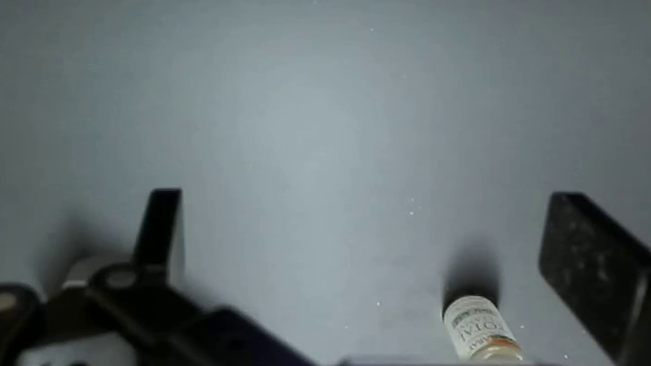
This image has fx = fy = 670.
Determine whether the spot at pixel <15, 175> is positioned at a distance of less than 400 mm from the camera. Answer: no
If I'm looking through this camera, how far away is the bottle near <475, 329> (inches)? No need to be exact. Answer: 24
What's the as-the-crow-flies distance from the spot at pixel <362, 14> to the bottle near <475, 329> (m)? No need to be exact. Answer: 0.28
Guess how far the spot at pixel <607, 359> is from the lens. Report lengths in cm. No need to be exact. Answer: 69
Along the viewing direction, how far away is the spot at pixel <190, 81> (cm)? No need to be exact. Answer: 56
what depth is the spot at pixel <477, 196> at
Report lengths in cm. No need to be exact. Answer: 62
